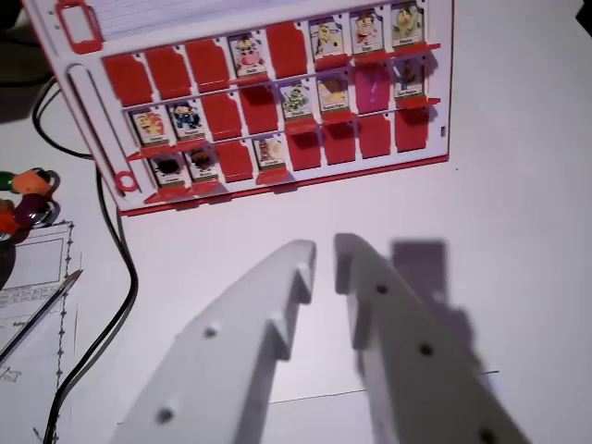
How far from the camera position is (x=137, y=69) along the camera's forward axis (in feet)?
0.810

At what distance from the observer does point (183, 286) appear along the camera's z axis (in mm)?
283

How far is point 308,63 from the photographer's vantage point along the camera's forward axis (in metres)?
0.252

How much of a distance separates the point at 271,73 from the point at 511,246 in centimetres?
24.4

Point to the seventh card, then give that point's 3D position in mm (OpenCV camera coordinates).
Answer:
(374,89), at (63, -98, 261)

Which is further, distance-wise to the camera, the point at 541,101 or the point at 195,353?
the point at 541,101

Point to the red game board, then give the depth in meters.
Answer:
[277, 93], 0.261 meters

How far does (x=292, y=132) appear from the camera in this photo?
10.41 inches

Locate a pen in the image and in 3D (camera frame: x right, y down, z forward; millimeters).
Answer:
(41, 311), at (-228, 90, 285)

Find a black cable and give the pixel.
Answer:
(110,222)

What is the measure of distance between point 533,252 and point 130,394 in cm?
34.7

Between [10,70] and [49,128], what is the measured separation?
0.118 metres

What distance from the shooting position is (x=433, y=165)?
29.8cm

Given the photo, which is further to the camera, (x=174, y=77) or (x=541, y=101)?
(x=541, y=101)

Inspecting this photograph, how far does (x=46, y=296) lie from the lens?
28.9 centimetres

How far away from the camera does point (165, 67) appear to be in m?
0.247

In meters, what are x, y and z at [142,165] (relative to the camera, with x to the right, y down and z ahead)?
(-0.134, -0.039, 0.279)

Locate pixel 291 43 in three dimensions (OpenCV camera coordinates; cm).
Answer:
(-0.4, -12.7, 24.4)

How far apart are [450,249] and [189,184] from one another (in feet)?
0.777

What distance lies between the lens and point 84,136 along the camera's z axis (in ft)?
0.874

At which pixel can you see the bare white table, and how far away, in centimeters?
(518, 213), 27.7 centimeters

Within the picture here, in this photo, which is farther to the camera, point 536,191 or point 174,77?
point 536,191
